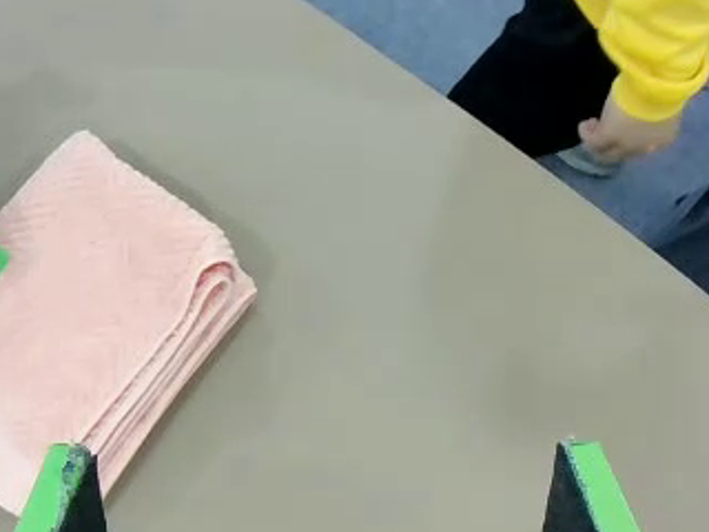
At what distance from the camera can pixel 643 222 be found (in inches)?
67.52

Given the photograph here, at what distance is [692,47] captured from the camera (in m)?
0.652

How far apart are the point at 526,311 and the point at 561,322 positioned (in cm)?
3.3

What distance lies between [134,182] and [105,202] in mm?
27

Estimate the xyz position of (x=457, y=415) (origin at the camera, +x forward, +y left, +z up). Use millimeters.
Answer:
(641, -84, -121)

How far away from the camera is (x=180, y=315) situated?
0.574 m

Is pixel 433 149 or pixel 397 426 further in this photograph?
pixel 433 149

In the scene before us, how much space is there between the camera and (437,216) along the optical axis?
688 millimetres

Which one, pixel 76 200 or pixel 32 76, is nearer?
pixel 76 200

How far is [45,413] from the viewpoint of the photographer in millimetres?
544

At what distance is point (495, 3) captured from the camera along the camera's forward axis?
1.822m

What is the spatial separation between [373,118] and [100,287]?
0.934 feet

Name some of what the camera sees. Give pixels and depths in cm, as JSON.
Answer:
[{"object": "towel", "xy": [74, 320], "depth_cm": 56.6}]

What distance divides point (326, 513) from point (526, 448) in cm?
17.1

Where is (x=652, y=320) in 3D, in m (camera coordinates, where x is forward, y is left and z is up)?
(0.688, -0.268, -0.049)

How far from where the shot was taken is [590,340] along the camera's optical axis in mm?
674

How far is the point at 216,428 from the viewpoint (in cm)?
61.4
